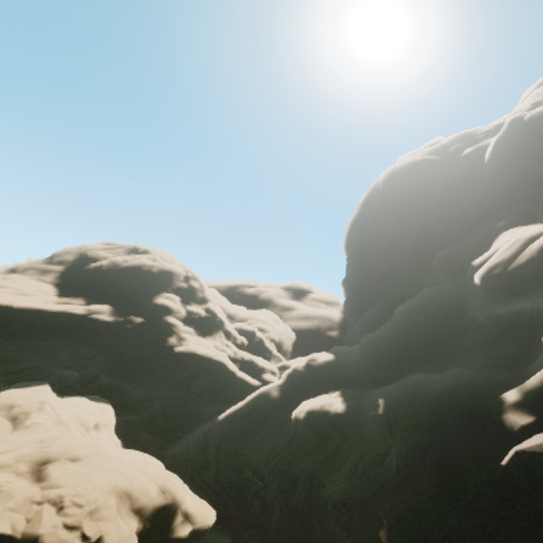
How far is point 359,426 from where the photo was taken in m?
33.0

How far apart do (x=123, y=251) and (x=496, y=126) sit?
5395 cm

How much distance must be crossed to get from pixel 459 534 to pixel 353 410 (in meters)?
15.2

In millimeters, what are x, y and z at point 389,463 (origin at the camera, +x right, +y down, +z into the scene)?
(7563, 12363, 27705)

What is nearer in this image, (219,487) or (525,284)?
(525,284)

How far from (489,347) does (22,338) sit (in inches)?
1437

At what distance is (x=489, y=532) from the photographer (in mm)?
18698

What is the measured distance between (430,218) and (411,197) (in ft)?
17.2

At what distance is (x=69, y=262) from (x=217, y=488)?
87.0ft

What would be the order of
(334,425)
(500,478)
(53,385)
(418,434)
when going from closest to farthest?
1. (500,478)
2. (418,434)
3. (334,425)
4. (53,385)

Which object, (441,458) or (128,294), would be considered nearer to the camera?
(441,458)

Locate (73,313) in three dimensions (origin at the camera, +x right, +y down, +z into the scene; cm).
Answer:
(-1668, 365, 3735)

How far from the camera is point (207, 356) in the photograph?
46052 mm

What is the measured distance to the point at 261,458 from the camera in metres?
36.7

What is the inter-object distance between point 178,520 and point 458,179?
52.8 metres

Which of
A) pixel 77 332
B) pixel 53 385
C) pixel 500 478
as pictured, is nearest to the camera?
pixel 500 478

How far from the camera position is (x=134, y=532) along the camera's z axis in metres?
21.6

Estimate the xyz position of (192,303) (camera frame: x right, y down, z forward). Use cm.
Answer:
(-916, 389, 5121)

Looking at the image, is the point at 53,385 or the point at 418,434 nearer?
the point at 418,434

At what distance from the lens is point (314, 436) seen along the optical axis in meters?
35.5

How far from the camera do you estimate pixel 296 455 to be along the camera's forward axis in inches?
1387

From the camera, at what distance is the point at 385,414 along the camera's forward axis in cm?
2981

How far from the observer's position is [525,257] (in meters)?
27.9
